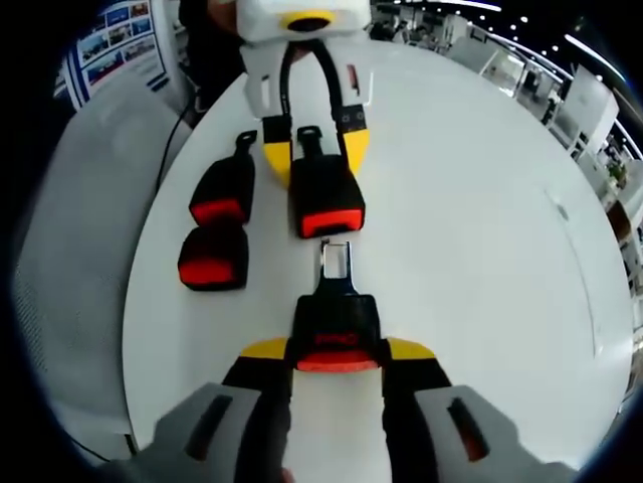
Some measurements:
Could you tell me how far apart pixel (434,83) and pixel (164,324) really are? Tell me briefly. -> The distance is about 28.9 inches.
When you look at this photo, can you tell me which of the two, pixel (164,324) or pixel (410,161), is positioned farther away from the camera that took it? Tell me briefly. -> Pixel (410,161), it's more distant.
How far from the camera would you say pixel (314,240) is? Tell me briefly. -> That's 6.4 inches.
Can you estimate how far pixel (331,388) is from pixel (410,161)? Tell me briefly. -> roughly 9.0 inches
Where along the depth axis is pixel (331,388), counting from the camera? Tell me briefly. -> Depth: 4.4 inches.
